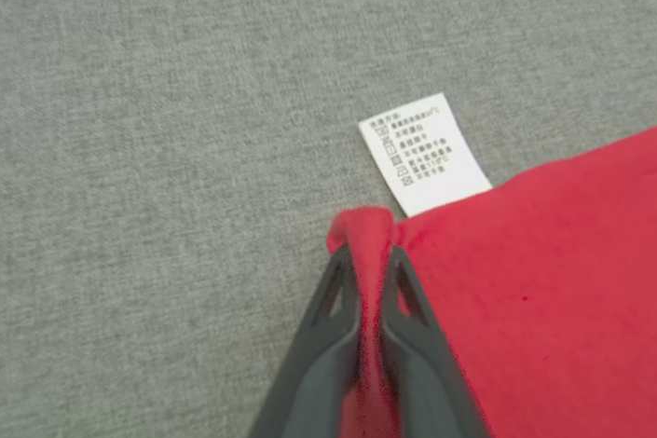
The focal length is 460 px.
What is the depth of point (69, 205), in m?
0.111
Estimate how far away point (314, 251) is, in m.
0.113
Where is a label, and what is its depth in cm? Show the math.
Pixel: (424, 153)
Edges: (398, 107), (447, 202)
Size in the image = sqrt((447 - 398)**2 + (202 - 107)**2) = 107 px
True size ~ 3.0 cm
Distance = focal length * true size / size in the image = 460 * 3.0 / 107 = 12.9 cm
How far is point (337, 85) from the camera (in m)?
0.131
